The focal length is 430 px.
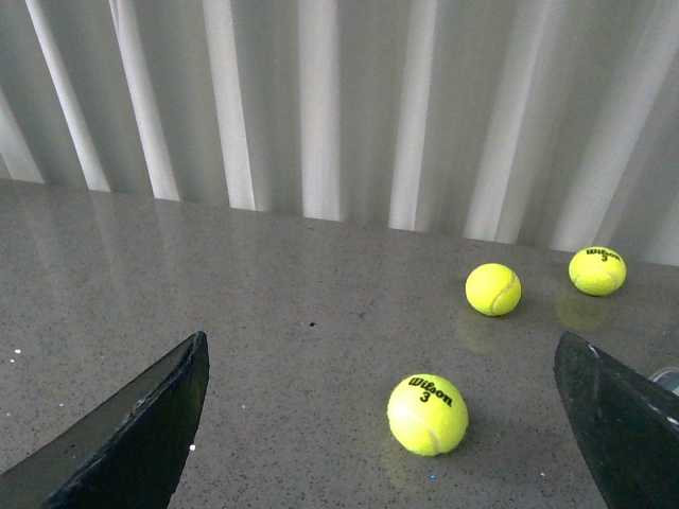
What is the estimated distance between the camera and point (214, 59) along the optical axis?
651mm

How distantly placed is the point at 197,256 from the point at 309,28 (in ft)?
1.222

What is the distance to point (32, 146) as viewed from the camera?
32.97 inches

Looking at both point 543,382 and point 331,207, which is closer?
point 543,382

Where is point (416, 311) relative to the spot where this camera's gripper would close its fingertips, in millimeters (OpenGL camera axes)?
(91, -44, -448)

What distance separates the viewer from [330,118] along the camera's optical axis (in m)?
0.664

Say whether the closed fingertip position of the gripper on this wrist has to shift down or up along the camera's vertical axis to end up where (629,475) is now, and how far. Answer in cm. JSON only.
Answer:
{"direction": "down", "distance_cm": 1.8}

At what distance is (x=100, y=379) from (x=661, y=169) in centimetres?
77.5

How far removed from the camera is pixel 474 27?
56.1 cm

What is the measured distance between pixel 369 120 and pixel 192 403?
0.627 m

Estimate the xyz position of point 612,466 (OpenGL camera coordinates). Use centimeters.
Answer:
(5.3, -4.0, -8.1)

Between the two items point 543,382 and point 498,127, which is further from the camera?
point 498,127

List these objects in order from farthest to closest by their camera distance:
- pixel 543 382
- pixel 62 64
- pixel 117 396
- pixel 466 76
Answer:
pixel 62 64
pixel 466 76
pixel 543 382
pixel 117 396

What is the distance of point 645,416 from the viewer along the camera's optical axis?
0.241 feet

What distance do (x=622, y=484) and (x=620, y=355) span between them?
50.0cm

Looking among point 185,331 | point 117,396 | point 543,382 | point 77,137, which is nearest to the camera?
point 117,396

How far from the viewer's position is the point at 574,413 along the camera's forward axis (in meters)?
0.092

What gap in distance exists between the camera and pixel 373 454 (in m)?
0.372

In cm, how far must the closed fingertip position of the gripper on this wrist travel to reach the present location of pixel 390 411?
29.6

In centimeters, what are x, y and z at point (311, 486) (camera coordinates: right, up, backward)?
(-2.3, -18.5, -34.6)

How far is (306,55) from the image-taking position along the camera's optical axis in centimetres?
62.6

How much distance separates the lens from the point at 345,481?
0.350 meters

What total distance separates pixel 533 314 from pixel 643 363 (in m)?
0.128

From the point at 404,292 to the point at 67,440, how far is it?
0.538 m

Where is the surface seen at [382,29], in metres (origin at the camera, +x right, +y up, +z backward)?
(0.060, 0.323, -0.586)

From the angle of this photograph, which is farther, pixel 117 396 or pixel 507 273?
pixel 507 273

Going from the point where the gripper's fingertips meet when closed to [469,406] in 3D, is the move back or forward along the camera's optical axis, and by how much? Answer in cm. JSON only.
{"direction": "forward", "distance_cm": 31.9}
